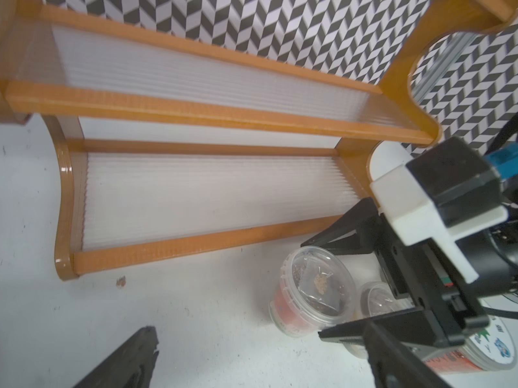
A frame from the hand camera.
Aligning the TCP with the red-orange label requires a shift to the right.
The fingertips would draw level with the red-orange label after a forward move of 0.075 m.
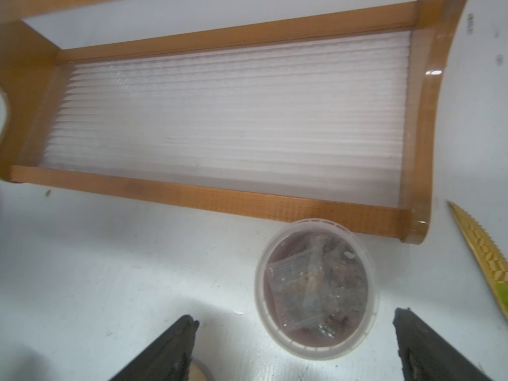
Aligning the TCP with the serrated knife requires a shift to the right.
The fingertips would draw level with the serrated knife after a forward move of 0.047 m.
